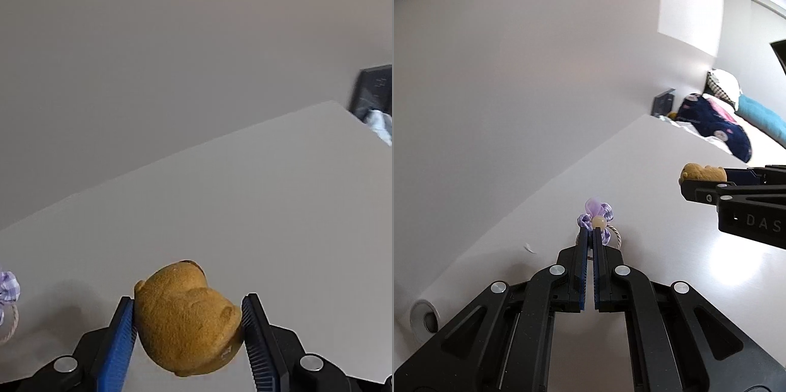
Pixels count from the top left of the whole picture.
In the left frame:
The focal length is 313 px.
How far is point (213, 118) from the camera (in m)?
0.283
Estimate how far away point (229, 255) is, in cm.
23.1
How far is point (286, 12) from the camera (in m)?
0.217
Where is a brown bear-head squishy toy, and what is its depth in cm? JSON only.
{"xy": [187, 324], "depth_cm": 10.1}
